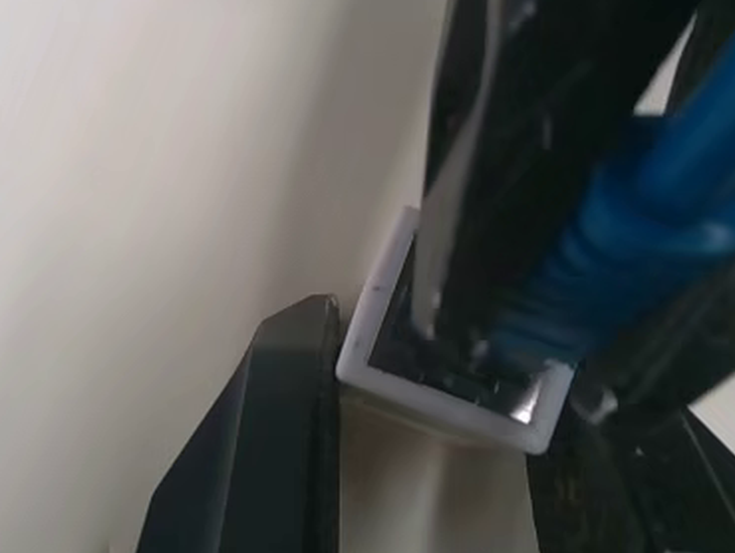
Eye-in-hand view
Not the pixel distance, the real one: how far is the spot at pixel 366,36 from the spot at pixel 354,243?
36 millimeters.
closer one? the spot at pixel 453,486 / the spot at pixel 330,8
The spot at pixel 453,486.
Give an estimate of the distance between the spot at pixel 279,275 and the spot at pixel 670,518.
61 millimeters.
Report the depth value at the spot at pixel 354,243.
111 millimeters.
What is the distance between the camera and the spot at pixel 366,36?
124 millimeters.
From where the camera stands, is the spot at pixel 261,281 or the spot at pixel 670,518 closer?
The spot at pixel 670,518.
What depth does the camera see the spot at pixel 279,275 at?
108 millimeters.
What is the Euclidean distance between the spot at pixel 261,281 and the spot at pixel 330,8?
48 millimeters.
